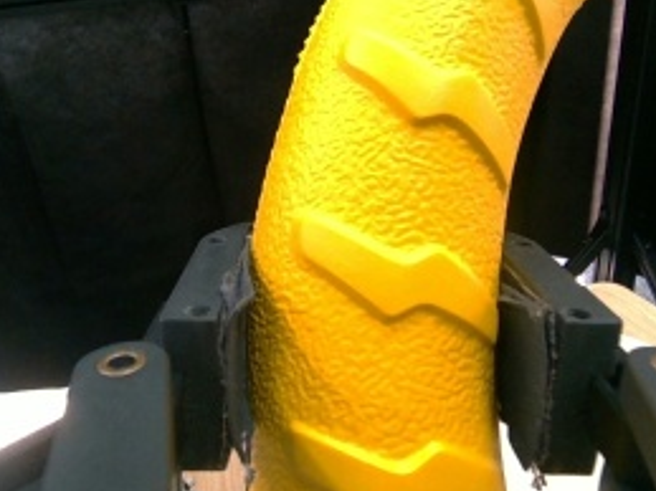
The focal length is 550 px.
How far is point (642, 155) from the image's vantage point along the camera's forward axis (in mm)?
1329

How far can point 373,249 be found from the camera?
0.075m

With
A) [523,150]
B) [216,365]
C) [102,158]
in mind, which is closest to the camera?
[216,365]

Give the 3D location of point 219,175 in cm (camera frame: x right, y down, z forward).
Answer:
(-24.4, -15.6, 122.9)

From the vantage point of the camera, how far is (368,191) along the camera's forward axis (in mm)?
76

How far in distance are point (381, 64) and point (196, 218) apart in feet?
3.969

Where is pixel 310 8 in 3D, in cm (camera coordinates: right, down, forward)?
(-3.8, -50.0, 115.1)

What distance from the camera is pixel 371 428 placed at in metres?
0.076

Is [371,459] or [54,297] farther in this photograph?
[54,297]

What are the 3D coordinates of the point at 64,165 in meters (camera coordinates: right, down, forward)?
(-0.539, -0.163, 1.110)

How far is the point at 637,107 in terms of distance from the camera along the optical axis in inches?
50.27

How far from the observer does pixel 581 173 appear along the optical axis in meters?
1.460

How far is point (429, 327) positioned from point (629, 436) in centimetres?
2.7

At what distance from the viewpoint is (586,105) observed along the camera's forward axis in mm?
1375

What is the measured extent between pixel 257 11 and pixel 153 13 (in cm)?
20.7

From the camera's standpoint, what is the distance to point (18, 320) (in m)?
1.222

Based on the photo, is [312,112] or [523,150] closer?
[312,112]

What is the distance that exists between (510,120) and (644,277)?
155.6cm

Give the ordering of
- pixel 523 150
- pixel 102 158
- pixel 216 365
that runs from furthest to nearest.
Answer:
pixel 523 150 → pixel 102 158 → pixel 216 365

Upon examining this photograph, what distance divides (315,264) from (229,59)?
1150mm

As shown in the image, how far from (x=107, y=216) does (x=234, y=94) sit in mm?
379

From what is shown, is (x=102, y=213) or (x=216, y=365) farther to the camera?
(x=102, y=213)

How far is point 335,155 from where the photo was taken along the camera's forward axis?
0.254 feet
